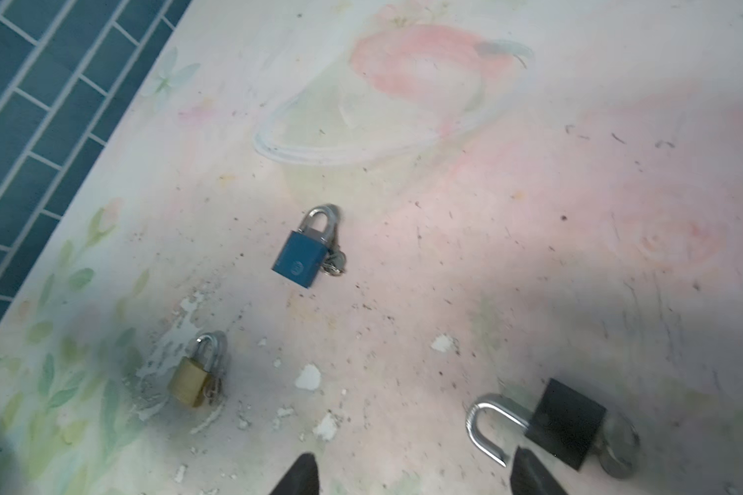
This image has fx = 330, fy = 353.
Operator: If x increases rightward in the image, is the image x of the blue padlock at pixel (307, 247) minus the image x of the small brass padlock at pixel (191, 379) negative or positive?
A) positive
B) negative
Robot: A) positive
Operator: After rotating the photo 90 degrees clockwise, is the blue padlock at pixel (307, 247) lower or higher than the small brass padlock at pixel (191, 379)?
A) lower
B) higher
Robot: A) lower
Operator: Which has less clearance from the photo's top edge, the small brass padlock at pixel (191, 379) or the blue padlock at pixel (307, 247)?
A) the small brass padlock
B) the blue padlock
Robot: B) the blue padlock
